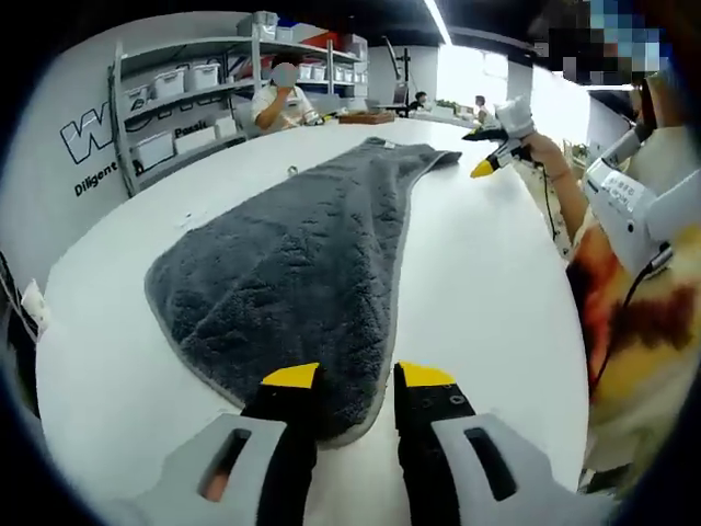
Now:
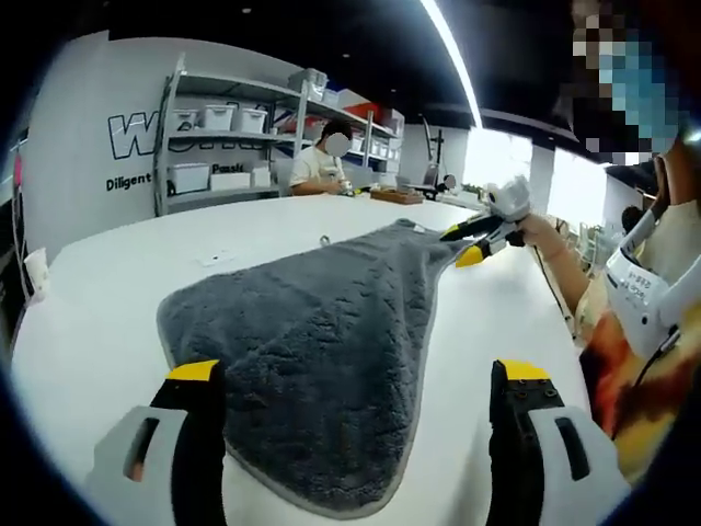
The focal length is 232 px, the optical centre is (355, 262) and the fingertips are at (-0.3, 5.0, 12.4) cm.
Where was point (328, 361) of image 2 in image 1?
[300, 285]
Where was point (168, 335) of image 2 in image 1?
[156, 301]
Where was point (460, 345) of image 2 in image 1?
[436, 254]
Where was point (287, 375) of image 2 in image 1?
[262, 306]
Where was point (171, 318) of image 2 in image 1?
[156, 283]
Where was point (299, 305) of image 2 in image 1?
[269, 236]
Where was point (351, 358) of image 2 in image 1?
[323, 279]
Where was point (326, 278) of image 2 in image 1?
[295, 206]
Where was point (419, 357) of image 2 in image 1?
[392, 268]
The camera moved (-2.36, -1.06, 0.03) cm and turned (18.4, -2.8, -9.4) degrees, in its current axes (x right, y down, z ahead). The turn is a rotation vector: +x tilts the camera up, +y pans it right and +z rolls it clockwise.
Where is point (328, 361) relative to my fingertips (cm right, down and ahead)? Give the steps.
Same point in image 1: (300, 285)
Lens distortion: small
Corrected for the turn = (300, 285) rotated by (-18.4, 2.8, 9.4) degrees = (298, 355)
Disparity in x = 298 - 328 = -30 px
Pixels from centre = 298 - 355 = -57 px
Depth = (focal length × move right - pixels from centre × move ahead) / disparity = (232 × (-2.36) - (-57) × 0.03) / (-30) = (-547.52 - (-1.71)) / (-30) = -545.81 / (-30) = 18.2 cm
Right of the camera ≈ -2.3 cm
Down from the camera ≈ 8.3 cm
Offset = (right, down, depth) - fingertips = (-2.3, 8.3, 18.2) - (-0.3, 5.0, 12.4) = (-2.0, 3.3, 5.8) cm
If I closed now, would that point be between the fingertips? no
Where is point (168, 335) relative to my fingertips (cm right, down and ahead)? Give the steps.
Same point in image 1: (156, 301)
Lens distortion: too large to triangulate
Depth ≈ 17.1 cm
Right of the camera ≈ -19.2 cm
Down from the camera ≈ 7.5 cm
Offset = (right, down, depth) - fingertips = (-19.2, 7.5, 17.1) - (-0.3, 5.0, 12.4) = (-18.9, 2.5, 4.7) cm
If I closed now, would that point be between the fingertips? no
